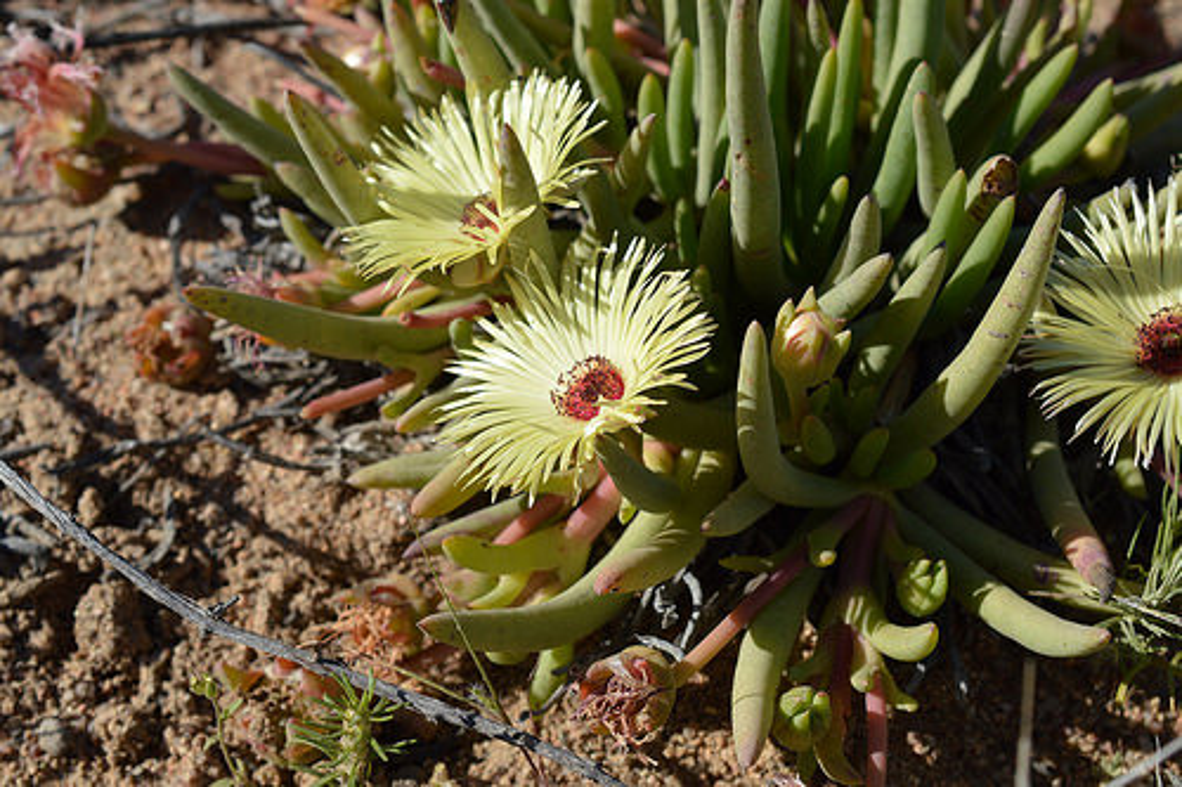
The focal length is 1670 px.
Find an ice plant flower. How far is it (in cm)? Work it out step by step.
Location: (570, 365)
Opposite edges: (466, 452), (682, 272)
Size in pixels = √((682 - 466)² + (452 - 272)²) = 281 px
Actual size ≈ 4.4 cm
Depth = focal length × actual size / size in pixels = 1670 × 4.4 / 281 = 26.1 cm
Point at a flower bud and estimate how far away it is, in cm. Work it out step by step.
Location: (807, 343)
Opposite edges: (807, 388), (809, 289)
Size in pixels = √((809 - 807)² + (388 - 289)²) = 99 px
Actual size ≈ 1.5 cm
Depth = focal length × actual size / size in pixels = 1670 × 1.5 / 99 = 25.3 cm
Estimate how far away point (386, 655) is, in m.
0.291
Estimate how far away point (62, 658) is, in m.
0.305
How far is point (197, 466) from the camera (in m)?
0.331
